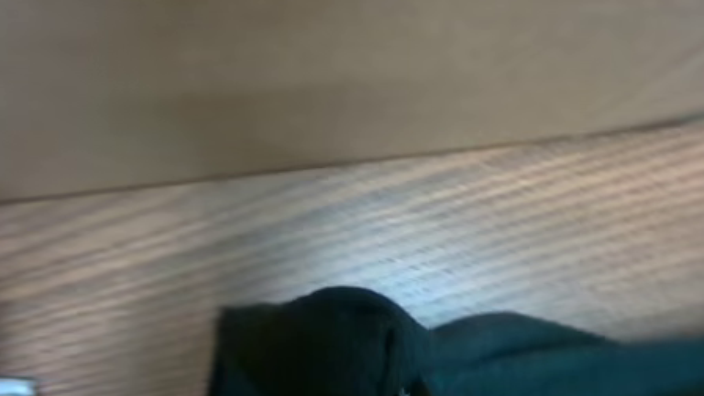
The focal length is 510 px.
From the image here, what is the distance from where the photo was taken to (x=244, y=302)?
0.771ft

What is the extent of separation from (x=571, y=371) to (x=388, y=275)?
9.7cm

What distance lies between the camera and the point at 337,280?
242mm

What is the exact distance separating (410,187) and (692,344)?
0.164 metres

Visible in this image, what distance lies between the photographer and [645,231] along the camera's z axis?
267 millimetres

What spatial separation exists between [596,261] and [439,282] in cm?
8.6

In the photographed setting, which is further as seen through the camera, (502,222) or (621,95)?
(502,222)

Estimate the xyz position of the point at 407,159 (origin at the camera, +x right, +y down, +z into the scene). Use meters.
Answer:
(0.029, -0.020, 0.267)

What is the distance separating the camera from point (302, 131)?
0.209 meters

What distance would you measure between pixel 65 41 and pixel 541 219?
0.222 m

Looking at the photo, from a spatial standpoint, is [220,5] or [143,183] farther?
[143,183]

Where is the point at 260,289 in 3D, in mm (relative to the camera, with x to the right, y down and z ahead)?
(-42, 43, 237)

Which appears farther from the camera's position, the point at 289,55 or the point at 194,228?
the point at 194,228

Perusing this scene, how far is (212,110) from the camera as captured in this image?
0.179m

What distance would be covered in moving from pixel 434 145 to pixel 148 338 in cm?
16.0

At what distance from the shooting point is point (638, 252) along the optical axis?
10.34 inches

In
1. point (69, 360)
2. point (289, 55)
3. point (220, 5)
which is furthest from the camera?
point (69, 360)

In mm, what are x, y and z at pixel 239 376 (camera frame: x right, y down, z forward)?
(-48, 77, 221)

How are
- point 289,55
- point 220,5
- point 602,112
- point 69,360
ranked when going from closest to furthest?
point 220,5 < point 289,55 < point 69,360 < point 602,112

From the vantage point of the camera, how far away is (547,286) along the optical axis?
0.824 ft

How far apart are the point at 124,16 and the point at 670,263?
0.901 feet

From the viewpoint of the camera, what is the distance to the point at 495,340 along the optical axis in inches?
9.31

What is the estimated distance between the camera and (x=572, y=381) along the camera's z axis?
0.231 m
